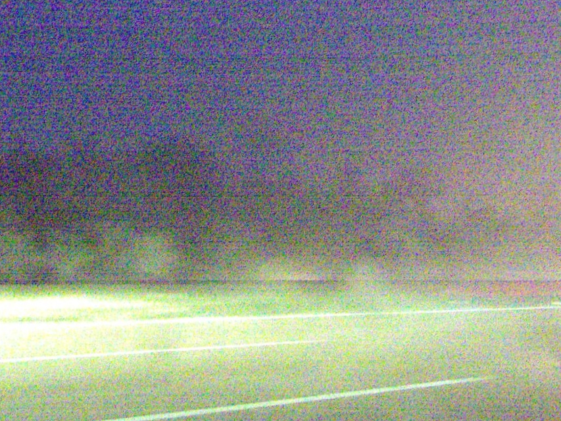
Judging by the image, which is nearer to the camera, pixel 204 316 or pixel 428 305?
pixel 204 316

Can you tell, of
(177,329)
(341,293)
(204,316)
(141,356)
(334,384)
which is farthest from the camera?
(341,293)

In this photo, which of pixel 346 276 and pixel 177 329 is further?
pixel 346 276

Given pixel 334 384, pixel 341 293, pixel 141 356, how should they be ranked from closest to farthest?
pixel 334 384 < pixel 141 356 < pixel 341 293

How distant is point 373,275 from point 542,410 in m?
13.2

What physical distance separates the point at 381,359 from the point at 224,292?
24.4ft

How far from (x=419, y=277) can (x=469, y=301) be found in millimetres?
3641

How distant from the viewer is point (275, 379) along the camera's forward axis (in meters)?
7.58

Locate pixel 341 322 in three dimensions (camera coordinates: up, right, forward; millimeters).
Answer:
(-2330, 1268, 14035)

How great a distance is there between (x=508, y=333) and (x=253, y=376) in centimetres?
720

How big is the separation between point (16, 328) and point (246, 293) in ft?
21.2

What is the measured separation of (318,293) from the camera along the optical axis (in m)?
18.3

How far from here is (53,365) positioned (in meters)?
7.91

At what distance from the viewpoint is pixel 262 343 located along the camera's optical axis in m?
10.8

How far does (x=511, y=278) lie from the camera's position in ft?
77.9

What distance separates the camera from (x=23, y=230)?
40042 mm

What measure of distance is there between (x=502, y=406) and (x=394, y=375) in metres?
1.62

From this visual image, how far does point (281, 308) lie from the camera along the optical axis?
1728cm

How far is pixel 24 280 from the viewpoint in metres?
13.5

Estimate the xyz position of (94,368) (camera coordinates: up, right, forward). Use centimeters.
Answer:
(-193, -238, 796)

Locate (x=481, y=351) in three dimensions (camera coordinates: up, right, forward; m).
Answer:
(-2.14, 3.12, 10.46)

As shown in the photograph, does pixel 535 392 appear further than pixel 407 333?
No

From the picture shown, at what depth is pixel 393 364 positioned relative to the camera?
8.90 m
